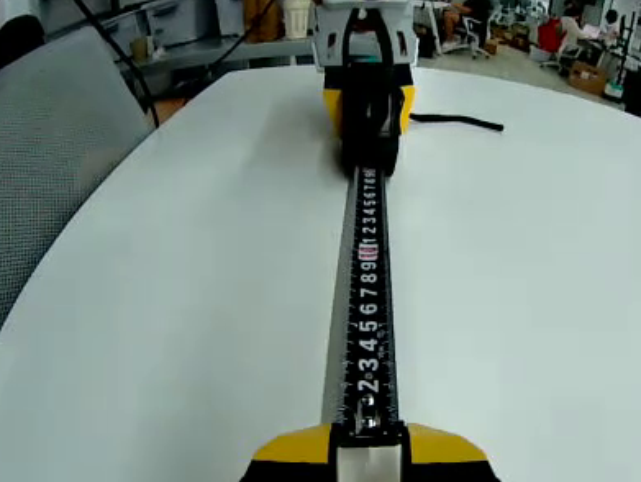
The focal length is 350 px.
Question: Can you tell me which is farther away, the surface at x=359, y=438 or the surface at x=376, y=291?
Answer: surface at x=376, y=291

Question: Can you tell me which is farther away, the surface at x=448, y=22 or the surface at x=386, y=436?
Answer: surface at x=448, y=22

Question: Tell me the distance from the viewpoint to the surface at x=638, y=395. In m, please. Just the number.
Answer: 0.117

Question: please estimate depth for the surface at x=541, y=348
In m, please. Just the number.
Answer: 0.153

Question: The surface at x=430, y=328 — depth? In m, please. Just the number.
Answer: 0.171

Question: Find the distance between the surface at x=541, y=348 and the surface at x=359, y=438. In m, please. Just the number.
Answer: 0.115

